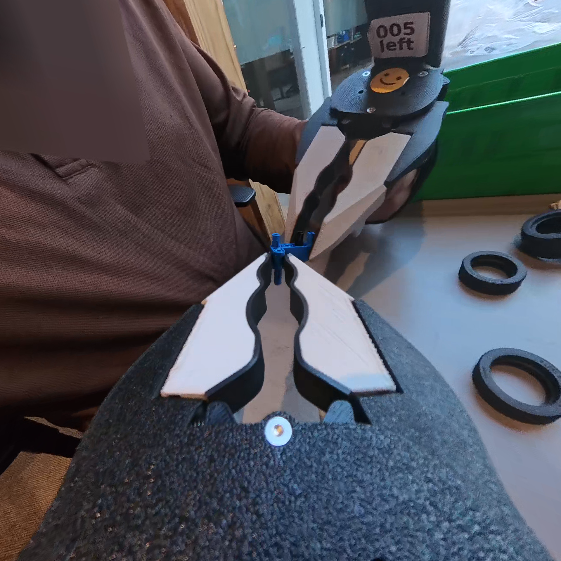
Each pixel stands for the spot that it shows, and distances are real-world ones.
- pixel x=472, y=124 → pixel x=378, y=217 length: 135mm
- pixel x=361, y=252 camera distance: 280mm
- pixel x=359, y=447 camera distance: 49mm
- nearest pick (pixel x=472, y=124, pixel x=10, y=356): pixel x=10, y=356
- excess range of pixel x=378, y=217 relative to pixel x=507, y=419: 89mm
- Euclidean pixel x=361, y=252–pixel x=359, y=447: 254mm
